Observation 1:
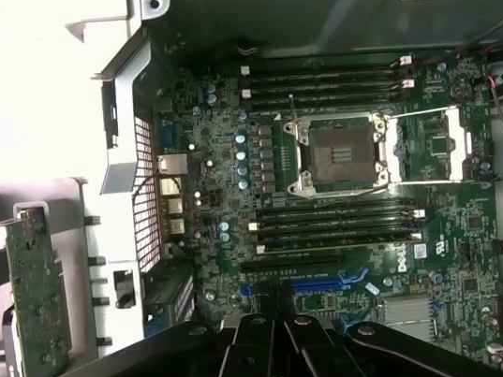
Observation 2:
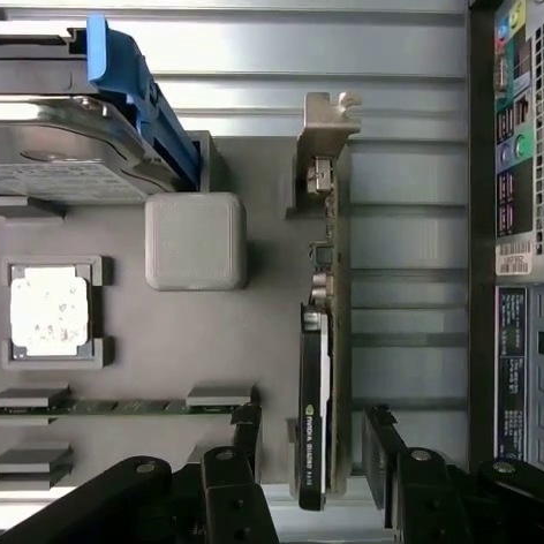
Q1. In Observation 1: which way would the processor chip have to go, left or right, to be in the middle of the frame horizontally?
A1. left

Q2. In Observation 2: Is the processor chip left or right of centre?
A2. left

